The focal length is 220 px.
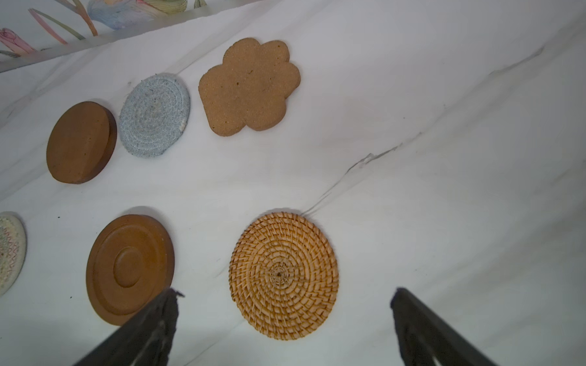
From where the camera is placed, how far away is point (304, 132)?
0.237m

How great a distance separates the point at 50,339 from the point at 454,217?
1.485 ft

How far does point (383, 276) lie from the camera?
20.0 cm

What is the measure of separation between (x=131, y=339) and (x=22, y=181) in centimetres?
41.9

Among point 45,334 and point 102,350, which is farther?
point 45,334

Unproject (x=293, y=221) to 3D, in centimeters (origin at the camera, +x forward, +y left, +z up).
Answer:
(21.8, 0.0, -3.5)

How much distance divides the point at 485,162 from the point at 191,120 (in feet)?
1.014

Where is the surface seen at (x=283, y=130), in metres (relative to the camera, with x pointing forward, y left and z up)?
(0.242, 0.011, 0.055)

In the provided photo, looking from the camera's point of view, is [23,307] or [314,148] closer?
[314,148]

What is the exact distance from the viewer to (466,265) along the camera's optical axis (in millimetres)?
191

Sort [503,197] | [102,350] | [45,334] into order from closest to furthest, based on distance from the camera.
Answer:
[102,350] → [503,197] → [45,334]

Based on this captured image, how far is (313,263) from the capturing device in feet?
0.687

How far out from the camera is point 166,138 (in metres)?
0.261

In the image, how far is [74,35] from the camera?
1.171 ft

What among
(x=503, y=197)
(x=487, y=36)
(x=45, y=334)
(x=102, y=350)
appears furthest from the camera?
(x=45, y=334)

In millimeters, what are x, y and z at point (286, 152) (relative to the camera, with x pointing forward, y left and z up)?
(237, 8, 31)

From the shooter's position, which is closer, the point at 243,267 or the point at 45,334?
the point at 243,267

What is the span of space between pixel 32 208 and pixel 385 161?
46.1 cm

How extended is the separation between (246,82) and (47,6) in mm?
354

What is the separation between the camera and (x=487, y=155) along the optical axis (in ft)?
0.668

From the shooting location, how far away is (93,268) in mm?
242

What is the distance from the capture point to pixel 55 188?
11.31 inches

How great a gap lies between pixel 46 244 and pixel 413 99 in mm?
471
